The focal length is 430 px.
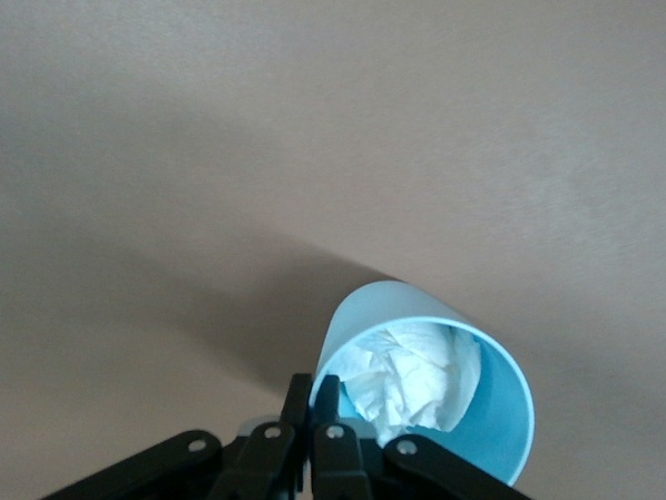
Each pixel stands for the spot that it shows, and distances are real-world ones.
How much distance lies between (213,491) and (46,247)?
0.564 feet

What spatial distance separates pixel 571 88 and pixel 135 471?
219mm

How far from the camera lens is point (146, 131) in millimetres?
197

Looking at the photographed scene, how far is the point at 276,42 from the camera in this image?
0.190m

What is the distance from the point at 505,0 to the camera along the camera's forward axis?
0.185 m

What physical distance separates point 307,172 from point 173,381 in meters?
0.127

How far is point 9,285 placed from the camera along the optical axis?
212 millimetres

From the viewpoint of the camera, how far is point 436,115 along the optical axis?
0.640 ft

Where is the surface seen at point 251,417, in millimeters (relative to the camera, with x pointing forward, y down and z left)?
(226, 88, 43)

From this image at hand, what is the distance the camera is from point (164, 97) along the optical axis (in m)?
0.194

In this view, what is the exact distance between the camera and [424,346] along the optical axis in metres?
0.188

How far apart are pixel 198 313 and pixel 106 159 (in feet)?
0.274

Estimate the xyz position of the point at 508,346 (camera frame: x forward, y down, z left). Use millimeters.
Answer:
(217, 49, -89)

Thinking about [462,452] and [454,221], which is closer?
[462,452]

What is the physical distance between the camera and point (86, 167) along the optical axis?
20.1 cm

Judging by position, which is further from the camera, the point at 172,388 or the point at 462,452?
the point at 172,388

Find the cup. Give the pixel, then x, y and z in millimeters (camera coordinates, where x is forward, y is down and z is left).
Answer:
(489, 421), at (171, 69, -63)

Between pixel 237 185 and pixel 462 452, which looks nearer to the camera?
pixel 462 452
